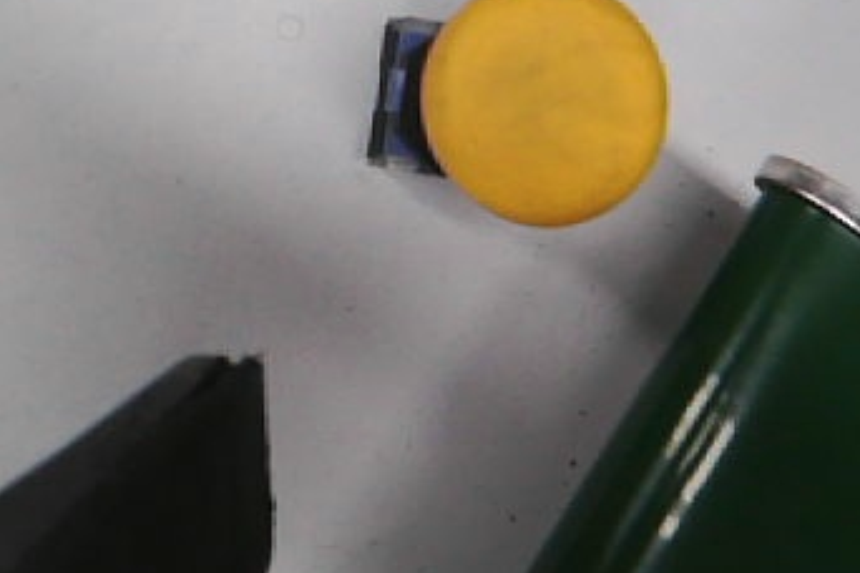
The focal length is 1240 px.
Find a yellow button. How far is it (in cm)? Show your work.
Location: (544, 76)
Edge pixels: (460, 13), (634, 187)
Apparent size = √((634 − 460)² + (187 − 13)²) = 246 px
Real size ≈ 3.7 cm
Distance from the camera = focal length × real size ÷ apparent size = 1240 × 3.7 ÷ 246 = 18.7 cm
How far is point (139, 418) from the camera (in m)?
0.10
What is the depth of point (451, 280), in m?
0.26
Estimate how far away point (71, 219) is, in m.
0.23
